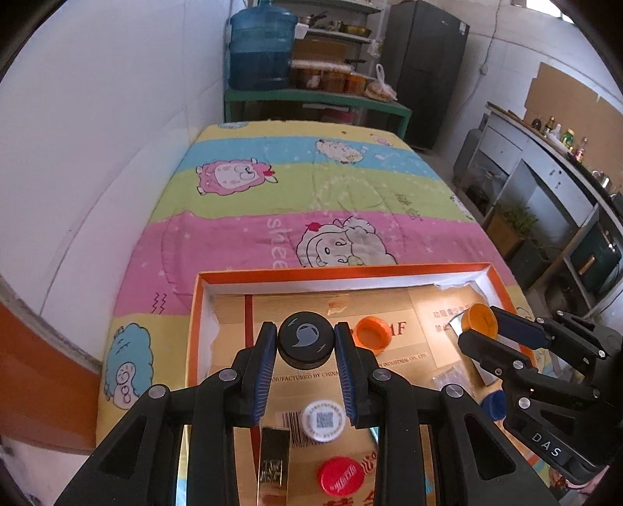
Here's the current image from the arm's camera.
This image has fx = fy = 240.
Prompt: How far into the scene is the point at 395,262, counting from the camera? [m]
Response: 0.243

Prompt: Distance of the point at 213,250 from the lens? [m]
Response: 0.225

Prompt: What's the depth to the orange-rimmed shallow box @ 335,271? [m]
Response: 0.187

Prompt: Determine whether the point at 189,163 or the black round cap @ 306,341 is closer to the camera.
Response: black round cap @ 306,341

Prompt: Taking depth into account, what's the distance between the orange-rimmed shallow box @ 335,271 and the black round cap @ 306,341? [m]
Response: 0.083

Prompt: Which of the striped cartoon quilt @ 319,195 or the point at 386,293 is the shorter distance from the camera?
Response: point at 386,293

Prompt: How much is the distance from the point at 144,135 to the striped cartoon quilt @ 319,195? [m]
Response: 0.249

